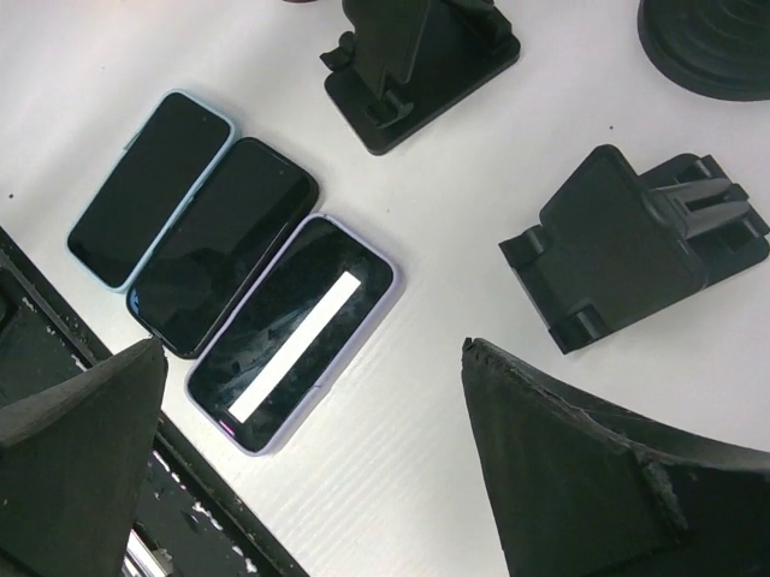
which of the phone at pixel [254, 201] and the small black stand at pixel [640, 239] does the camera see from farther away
phone

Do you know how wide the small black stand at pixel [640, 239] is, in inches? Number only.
2.8

